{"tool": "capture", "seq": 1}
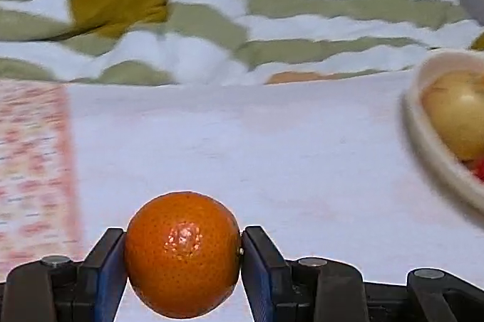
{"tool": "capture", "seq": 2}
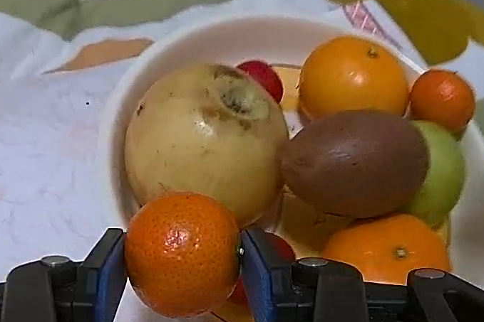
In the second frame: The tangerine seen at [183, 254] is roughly 30 millimeters across.
